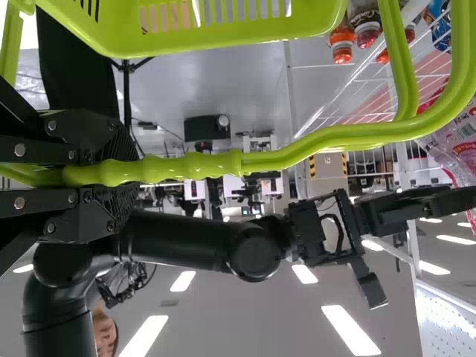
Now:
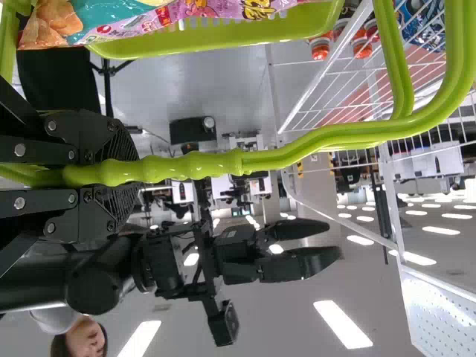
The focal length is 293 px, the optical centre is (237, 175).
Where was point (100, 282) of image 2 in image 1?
moved
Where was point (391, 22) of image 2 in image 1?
moved
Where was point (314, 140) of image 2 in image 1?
moved
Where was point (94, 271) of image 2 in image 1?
moved
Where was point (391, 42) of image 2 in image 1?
moved
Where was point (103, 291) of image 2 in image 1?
moved
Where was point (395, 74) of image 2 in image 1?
moved
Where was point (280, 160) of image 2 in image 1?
moved
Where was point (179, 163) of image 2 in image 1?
moved
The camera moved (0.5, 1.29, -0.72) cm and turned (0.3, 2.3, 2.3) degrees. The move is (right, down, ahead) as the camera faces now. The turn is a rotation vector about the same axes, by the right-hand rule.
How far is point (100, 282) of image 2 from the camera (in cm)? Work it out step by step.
Same point in image 1: it moved, so can't triangulate
Estimated depth ≈ 33.2 cm
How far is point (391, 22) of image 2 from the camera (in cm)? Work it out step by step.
Same point in image 1: it moved, so can't triangulate
Estimated depth ≈ 20.9 cm
